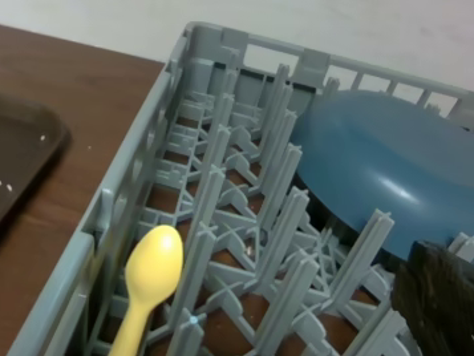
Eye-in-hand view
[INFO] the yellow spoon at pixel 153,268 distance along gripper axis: 12.4 cm
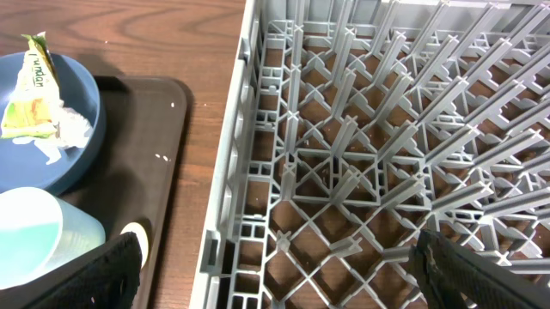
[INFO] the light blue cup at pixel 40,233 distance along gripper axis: 13.7 cm
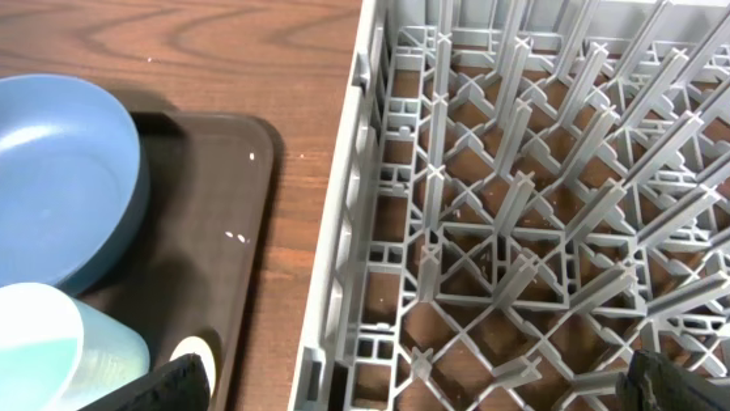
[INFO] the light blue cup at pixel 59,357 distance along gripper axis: 13.7 cm
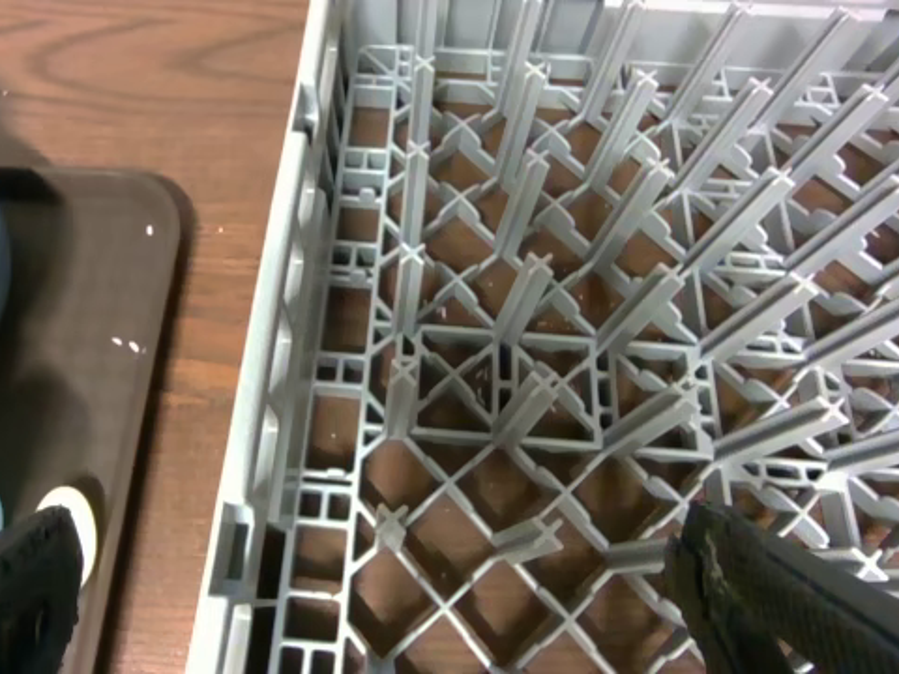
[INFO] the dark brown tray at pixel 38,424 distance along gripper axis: 19.5 cm
